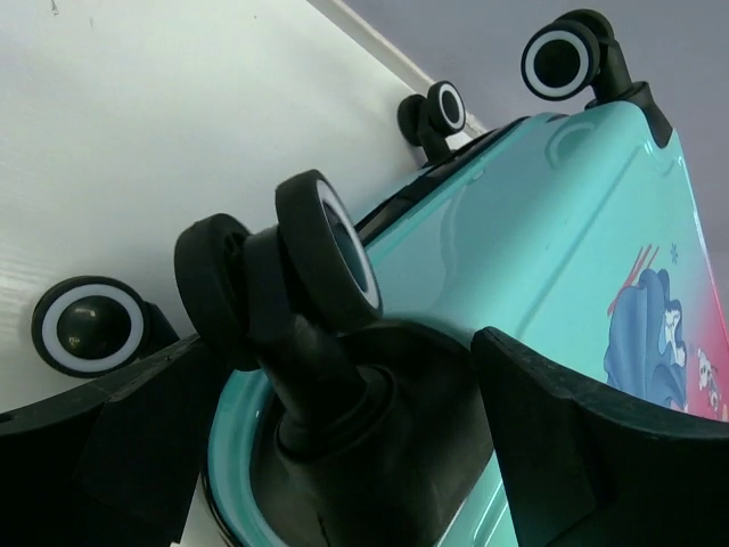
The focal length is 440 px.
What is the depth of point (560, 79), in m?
0.285
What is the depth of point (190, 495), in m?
0.116
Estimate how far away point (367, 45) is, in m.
0.436
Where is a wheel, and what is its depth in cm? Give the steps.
Position in the image: (560, 59)
Edges: (535, 35), (586, 85)
Size in the image = sqrt((586 - 535)^2 + (85 - 35)^2) = 71 px
Physical size ≈ 4.7 cm
Depth = focal length * physical size / size in the image = 440 * 4.7 / 71 = 29.1 cm
